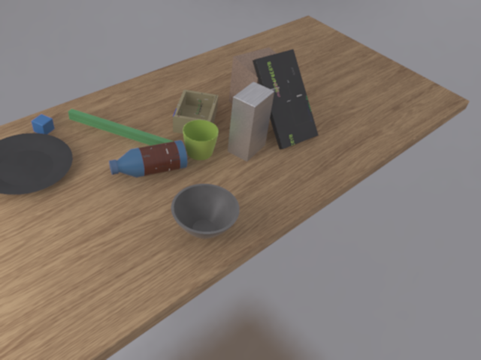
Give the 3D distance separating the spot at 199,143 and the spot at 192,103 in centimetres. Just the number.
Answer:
21.0
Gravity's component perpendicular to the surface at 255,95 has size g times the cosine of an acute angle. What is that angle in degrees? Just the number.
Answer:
0
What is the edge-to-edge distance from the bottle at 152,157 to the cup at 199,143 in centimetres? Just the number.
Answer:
1.2
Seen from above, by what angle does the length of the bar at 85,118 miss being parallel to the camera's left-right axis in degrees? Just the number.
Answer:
20
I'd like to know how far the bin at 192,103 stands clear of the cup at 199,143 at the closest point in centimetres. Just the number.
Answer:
1.7
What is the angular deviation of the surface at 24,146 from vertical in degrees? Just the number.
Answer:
68
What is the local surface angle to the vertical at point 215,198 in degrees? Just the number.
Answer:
30
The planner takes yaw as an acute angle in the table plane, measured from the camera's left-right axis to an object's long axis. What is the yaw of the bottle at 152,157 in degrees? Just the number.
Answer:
22
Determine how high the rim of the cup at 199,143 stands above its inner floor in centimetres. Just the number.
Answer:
5.8
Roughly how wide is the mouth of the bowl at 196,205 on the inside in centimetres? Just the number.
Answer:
11.6
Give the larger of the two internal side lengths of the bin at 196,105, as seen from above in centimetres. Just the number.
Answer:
9.9
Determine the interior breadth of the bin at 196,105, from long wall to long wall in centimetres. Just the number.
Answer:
7.2
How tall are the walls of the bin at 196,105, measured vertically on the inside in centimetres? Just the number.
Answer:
3.9
